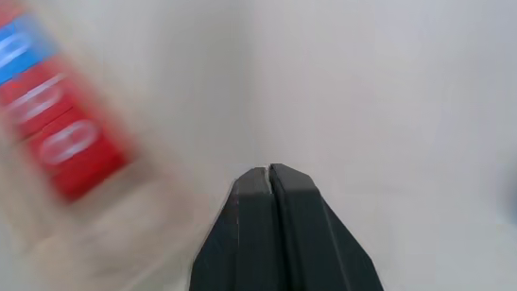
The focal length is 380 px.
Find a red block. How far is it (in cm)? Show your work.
Location: (75, 150)
Edges: (47, 173), (106, 130)
Size in pixels = sqrt((106 - 47)^2 + (173 - 130)^2) = 73 px
True size: about 3.0 cm
Distance = focal length * true size / size in pixels = 380 * 3.0 / 73 = 15.6 cm
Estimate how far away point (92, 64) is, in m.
0.183
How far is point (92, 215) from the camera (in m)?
0.151
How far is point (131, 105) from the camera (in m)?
0.172
